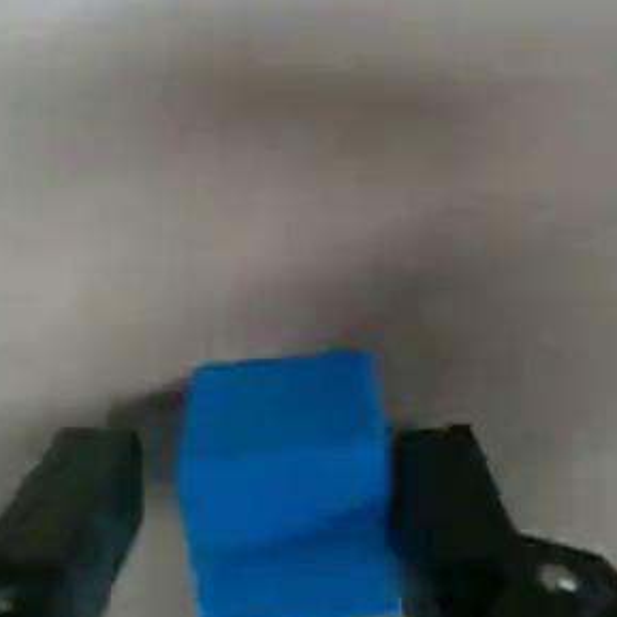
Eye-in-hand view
Query: How wide is the blue magnetic block at (285, 434) from the gripper's point of view? Tell me briefly.
Result: About 3.3 centimetres, judging by the image.
